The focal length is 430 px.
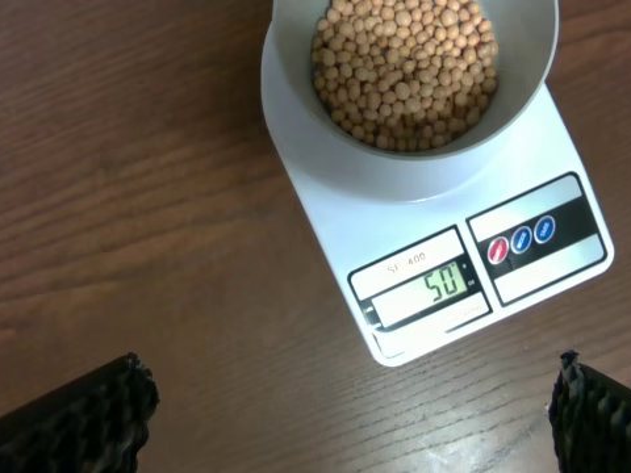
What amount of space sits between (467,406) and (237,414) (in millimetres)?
140

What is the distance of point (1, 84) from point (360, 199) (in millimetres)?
239

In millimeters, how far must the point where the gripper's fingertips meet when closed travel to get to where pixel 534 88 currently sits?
146

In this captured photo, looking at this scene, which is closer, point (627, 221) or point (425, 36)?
point (425, 36)

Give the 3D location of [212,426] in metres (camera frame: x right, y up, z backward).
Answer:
(-0.063, -0.117, -0.268)

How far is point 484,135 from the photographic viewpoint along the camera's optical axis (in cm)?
17.5

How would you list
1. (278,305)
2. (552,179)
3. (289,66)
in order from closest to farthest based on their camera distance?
(289,66)
(552,179)
(278,305)

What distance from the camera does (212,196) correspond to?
270 millimetres

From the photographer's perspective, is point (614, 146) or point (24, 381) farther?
point (24, 381)

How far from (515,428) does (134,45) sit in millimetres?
334

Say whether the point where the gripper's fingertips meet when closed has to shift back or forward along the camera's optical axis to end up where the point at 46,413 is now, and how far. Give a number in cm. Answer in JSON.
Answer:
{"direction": "back", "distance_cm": 2.2}

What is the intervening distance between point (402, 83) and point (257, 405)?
8.00 inches

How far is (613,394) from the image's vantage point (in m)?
0.073

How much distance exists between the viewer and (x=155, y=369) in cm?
27.2

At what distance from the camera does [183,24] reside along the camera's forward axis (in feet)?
0.897

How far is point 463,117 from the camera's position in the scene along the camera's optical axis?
0.208 metres

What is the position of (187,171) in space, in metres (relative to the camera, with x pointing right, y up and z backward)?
(-0.078, 0.040, -0.272)

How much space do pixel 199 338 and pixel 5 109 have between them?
18.8 centimetres

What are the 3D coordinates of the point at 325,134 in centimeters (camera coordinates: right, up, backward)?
(0.5, 4.9, -20.8)

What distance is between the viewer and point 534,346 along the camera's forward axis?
9.69 inches

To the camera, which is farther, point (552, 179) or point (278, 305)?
point (278, 305)

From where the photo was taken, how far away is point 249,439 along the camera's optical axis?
26.5 cm

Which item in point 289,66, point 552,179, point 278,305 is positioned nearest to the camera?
point 289,66

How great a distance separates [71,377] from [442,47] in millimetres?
289

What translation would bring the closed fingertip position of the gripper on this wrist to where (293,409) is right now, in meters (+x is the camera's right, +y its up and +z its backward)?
(-0.021, -0.072, -0.167)

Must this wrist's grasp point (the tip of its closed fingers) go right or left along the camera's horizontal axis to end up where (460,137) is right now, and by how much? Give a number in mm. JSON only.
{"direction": "right", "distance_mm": 64}

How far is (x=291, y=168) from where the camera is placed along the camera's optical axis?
0.237 metres
